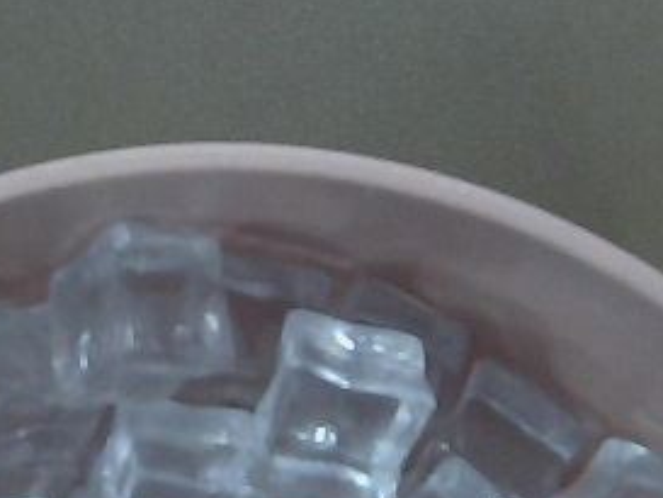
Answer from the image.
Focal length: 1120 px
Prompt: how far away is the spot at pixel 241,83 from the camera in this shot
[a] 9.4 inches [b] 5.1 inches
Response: a

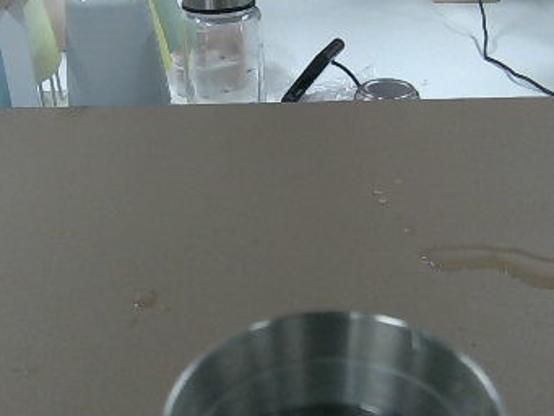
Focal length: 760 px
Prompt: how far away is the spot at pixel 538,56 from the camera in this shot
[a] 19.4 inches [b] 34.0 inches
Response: b

